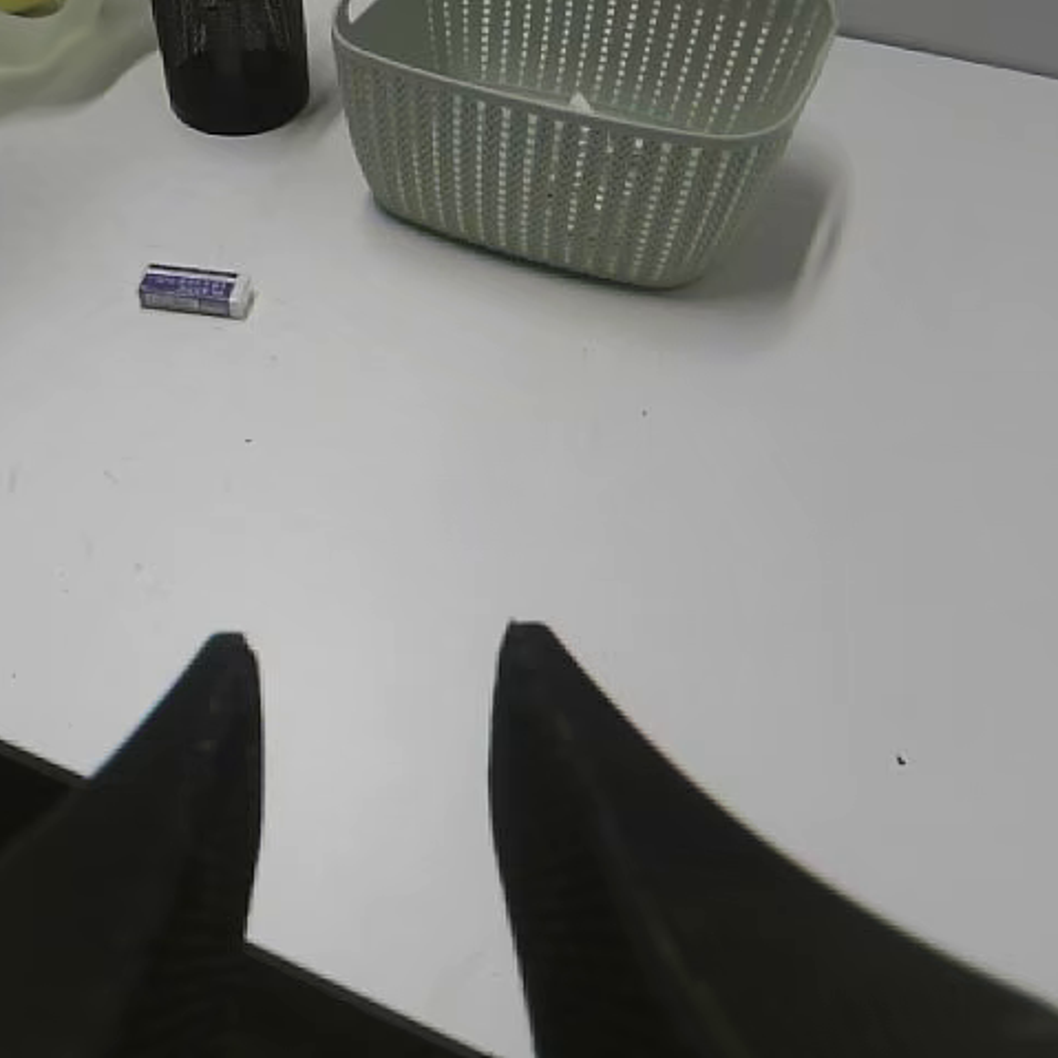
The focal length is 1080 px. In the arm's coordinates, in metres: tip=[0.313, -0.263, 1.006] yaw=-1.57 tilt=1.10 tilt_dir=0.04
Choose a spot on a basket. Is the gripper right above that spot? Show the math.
Basket: at (586, 131)
Going straight down, the gripper lands: below the image
Offset right in the image ≈ 0.078 m
Offset up in the image ≈ 0.321 m
Image right, in the arm's axes = (cos(yaw), sin(yaw)) = (cos(-1.57), sin(-1.57)) = (0.001, -1.000)
Image up, in the arm's axes = (-sin(yaw), cos(yaw)) = (1.000, 0.001)
Move = offset right × image right + offset up × image up = 0.078 × (0.001, -1.000) + 0.321 × (1.000, 0.001) = (0.321, -0.078) m
Goal = tip + move = (0.313, -0.263) + (0.321, -0.078) = (0.634, -0.341) m
Distance to move = √(0.321² + (-0.078)²) = 0.330 m
Lined up (within 0.02 m)? 0.330 ≥ 0.02, so no
